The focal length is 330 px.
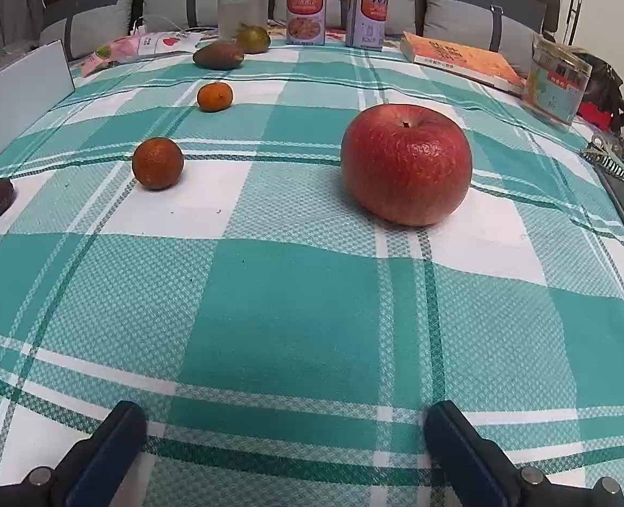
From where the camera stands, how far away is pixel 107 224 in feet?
0.530

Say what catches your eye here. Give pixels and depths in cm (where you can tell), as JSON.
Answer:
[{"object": "greenish round fruit", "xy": [253, 38], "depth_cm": 40.2}, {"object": "red apple", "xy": [406, 163], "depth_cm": 13.8}, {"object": "clear container", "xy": [242, 8]}, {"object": "book", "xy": [462, 60], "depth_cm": 44.6}, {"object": "brown oblong fruit", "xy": [219, 55], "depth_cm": 34.5}, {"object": "printed box", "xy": [366, 19]}]

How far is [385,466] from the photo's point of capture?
9.0 cm

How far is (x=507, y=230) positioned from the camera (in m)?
0.179

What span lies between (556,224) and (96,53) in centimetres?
68.9

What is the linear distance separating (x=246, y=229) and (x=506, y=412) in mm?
144

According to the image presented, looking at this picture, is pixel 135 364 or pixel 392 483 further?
pixel 135 364

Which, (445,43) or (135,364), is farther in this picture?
(445,43)

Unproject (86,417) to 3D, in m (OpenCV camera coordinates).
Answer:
(-0.084, 0.058, 0.091)

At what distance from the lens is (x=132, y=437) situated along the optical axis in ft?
0.268

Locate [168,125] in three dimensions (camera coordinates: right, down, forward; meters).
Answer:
(-0.116, -0.112, 0.246)

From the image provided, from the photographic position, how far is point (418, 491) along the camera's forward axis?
84mm

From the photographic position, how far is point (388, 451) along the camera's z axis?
94mm

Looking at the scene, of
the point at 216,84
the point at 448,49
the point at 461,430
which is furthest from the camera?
the point at 448,49

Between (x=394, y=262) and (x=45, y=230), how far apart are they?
20.5cm

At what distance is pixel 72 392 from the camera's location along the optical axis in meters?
0.097

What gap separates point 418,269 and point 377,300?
0.029m

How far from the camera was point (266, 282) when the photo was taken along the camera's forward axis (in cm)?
13.9
